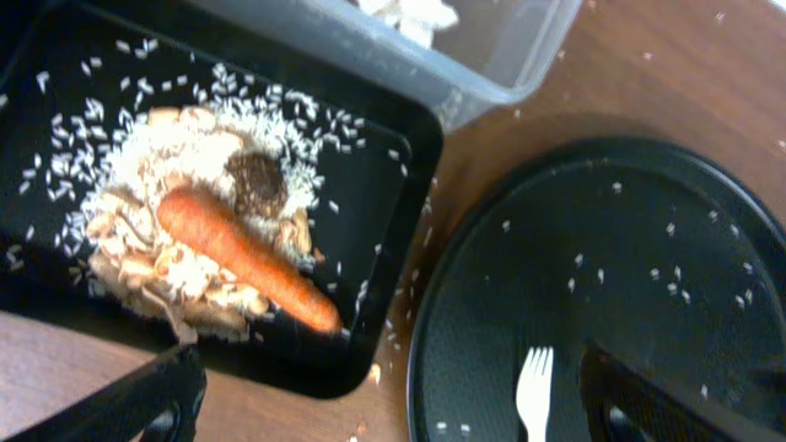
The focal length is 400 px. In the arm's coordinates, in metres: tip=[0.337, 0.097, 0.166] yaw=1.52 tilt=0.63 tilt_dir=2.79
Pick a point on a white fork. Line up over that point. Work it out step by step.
White fork: pixel (533, 391)
Spot straight below the gripper: (337, 310)
Gap right in the picture ~ 0.144 m
Gap up in the picture ~ -0.060 m
Picture right, in the arm's axes = (cos(yaw), sin(yaw)) = (cos(1.52), sin(1.52)) = (0.051, 0.999)
Picture up, in the arm's axes = (-sin(yaw), cos(yaw)) = (-0.999, 0.051)
Move = gap right * picture right + gap up * picture up = 0.144 * (0.051, 0.999) + (-0.060) * (-0.999, 0.051) = (0.067, 0.141) m
Target = tip + move = (0.337, 0.097) + (0.067, 0.141) = (0.404, 0.238) m
Length of the move = sqrt(0.067**2 + 0.141**2) = 0.156 m
Lined up before moving (within 0.02 m)? 0.156 >= 0.02, so no
